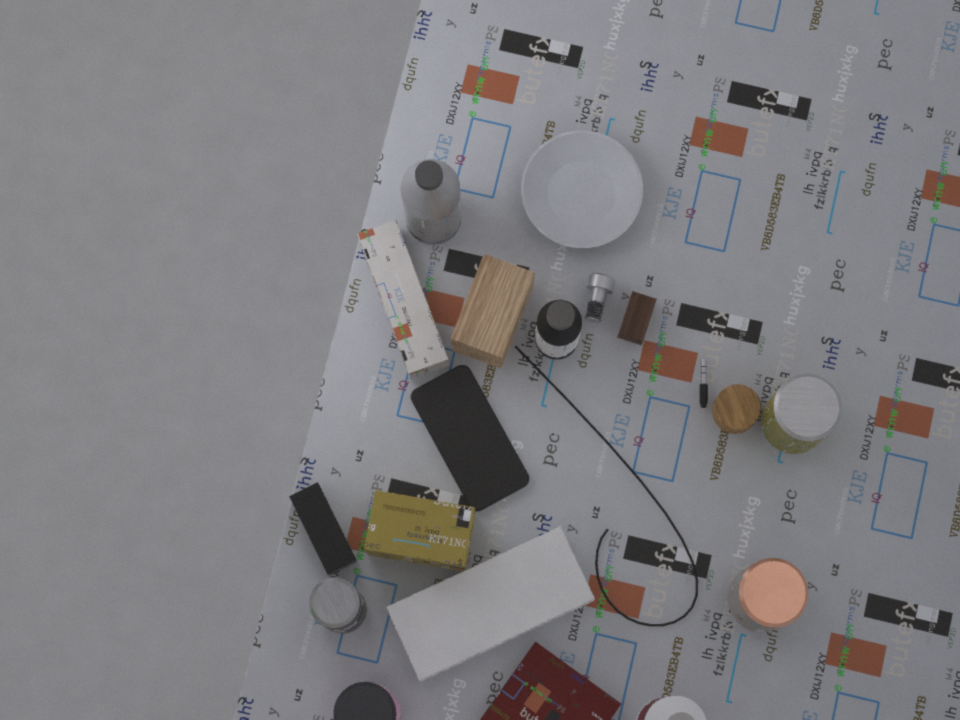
The camera depth at the cylinder at (736, 409) is 2.17 m.
Straight-line distance, the cylinder at (736, 409) to the bolt at (598, 295): 0.20 m.
The distance between the lens and the bolt at (598, 295) is 2.20 m.
The range from the camera to the can at (768, 595) is 2.05 m.
